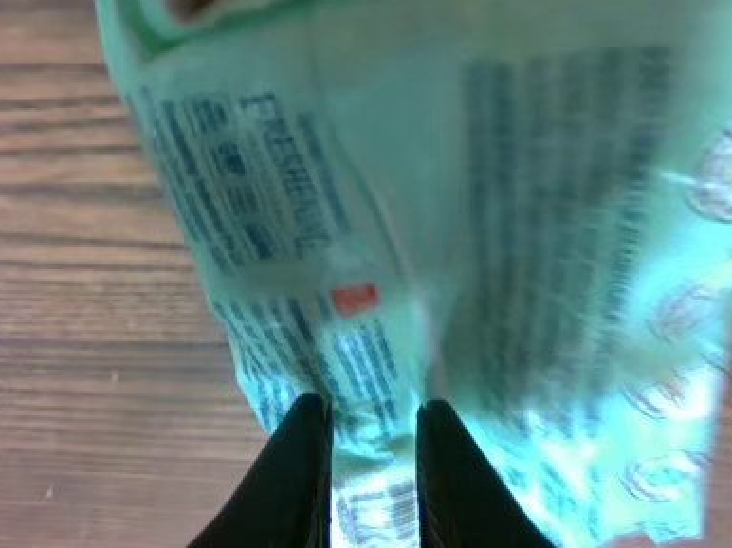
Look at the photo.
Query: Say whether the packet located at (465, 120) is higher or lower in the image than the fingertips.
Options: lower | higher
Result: higher
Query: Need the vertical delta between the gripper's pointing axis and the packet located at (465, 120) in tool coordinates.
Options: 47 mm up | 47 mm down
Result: 47 mm up
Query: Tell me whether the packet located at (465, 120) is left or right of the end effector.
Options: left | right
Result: right
